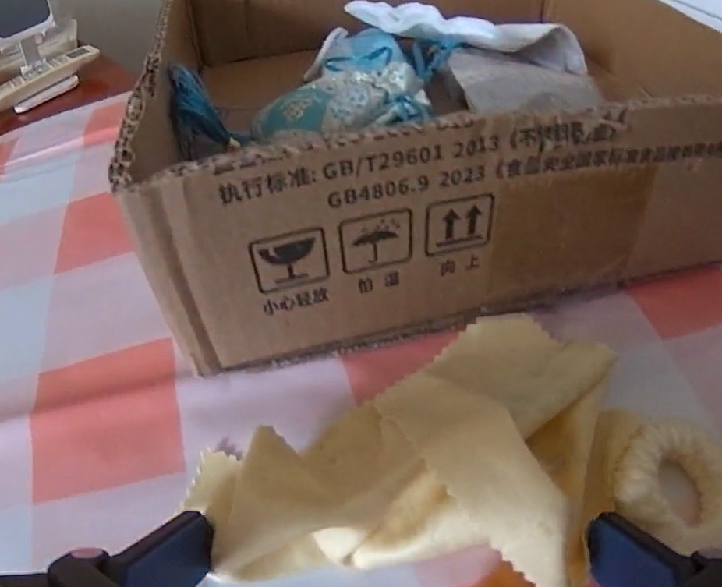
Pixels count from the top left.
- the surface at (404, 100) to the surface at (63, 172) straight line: 196 millimetres
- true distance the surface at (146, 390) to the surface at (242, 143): 113 millimetres
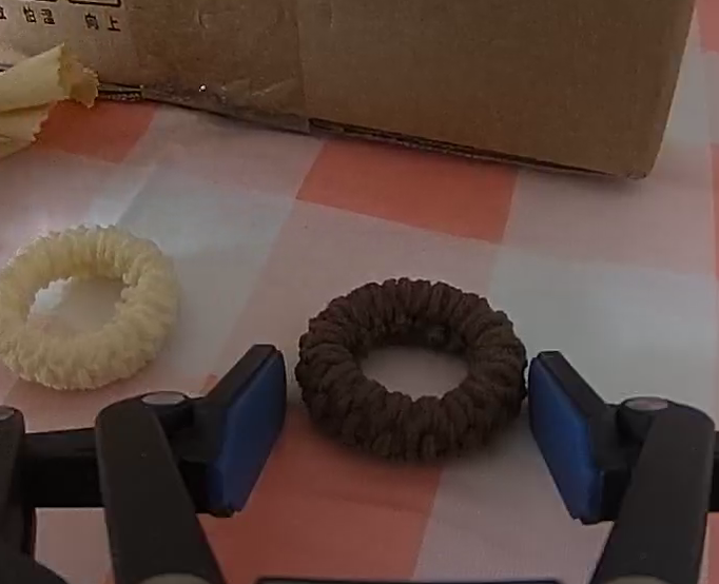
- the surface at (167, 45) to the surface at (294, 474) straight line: 130 millimetres
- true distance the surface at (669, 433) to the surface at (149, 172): 169 millimetres
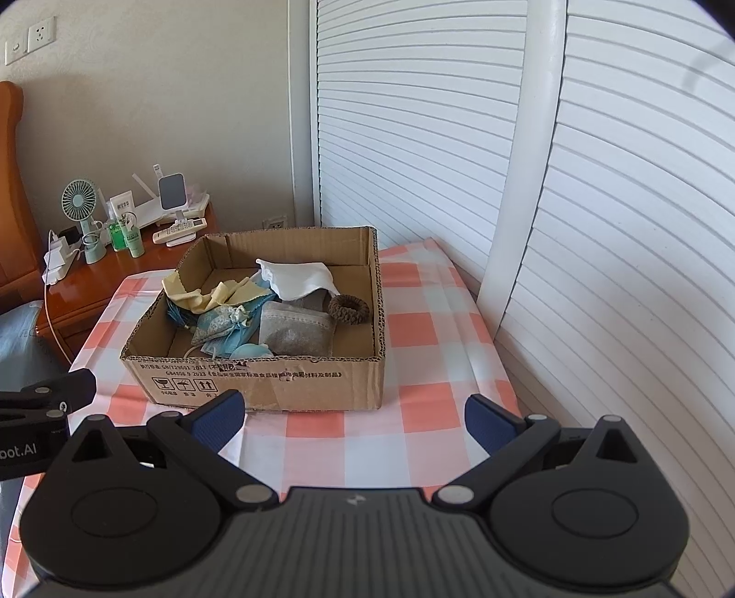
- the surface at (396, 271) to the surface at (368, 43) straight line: 490 millimetres
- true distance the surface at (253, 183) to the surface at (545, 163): 904 millimetres
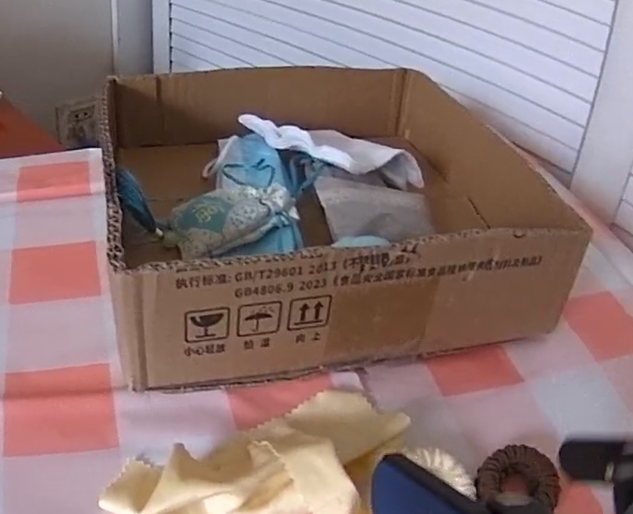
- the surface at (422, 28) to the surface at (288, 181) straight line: 358 millimetres
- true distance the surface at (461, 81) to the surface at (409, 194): 304 millimetres
